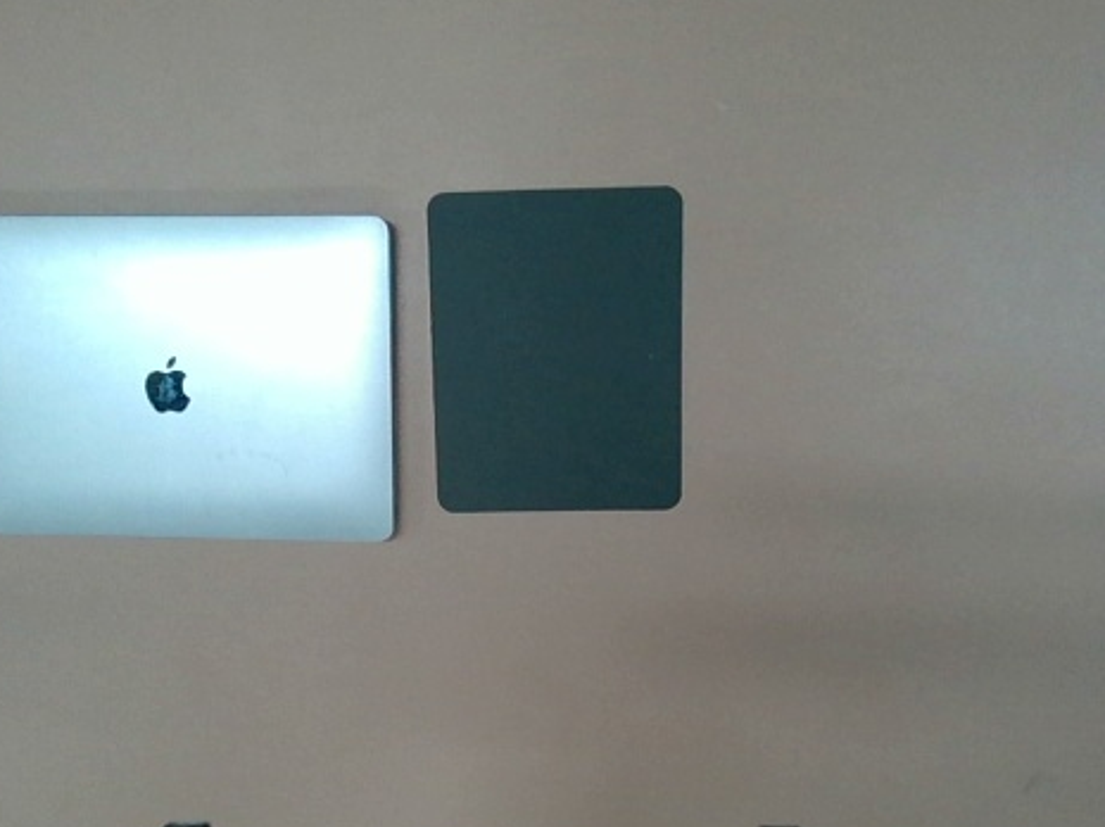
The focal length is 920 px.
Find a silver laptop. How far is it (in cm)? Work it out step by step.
Location: (162, 374)
Opposite edges: (163, 217), (163, 535)
Apparent size = 535 − 217 = 318 px
Real size ≈ 21.1 cm
Distance from the camera = focal length × real size / apparent size = 920 × 21.1 / 318 = 61.0 cm
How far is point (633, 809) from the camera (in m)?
0.662
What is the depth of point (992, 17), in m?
0.563
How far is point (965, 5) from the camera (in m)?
0.562
